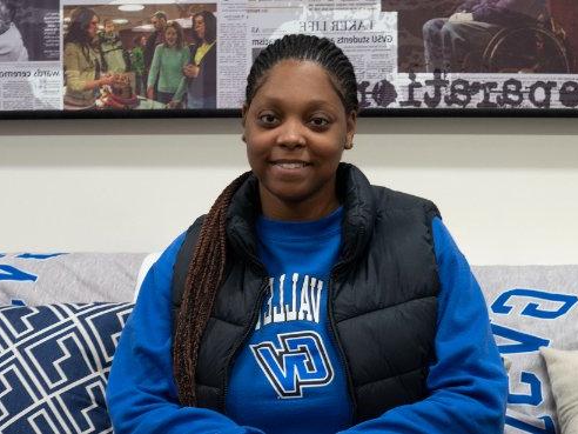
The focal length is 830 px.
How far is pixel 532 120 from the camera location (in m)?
1.75

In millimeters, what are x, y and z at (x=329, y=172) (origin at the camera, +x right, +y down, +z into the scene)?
(60, -67, 1236)

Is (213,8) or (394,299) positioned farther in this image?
(213,8)

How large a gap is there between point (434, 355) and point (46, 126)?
106 centimetres

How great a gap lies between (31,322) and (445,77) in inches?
37.4

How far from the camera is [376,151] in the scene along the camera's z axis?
1781mm

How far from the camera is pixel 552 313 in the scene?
1.53m

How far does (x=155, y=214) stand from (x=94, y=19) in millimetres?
439

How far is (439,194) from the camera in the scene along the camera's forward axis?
1.78 metres

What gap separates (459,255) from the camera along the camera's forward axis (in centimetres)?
125

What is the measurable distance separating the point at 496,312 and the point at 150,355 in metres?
0.67

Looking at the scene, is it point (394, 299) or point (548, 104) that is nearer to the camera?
point (394, 299)

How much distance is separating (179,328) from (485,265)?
2.55 ft

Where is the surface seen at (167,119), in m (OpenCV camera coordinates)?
(-0.27, -0.21, 1.80)

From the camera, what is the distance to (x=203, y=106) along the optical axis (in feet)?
5.78

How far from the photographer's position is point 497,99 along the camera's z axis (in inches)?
67.7

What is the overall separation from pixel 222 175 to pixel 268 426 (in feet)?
2.44

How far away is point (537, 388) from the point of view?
1489 millimetres

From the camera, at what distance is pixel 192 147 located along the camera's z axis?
5.94ft

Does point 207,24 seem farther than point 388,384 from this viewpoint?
Yes

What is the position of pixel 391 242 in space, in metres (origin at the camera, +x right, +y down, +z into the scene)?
(0.15, 0.04, 1.25)
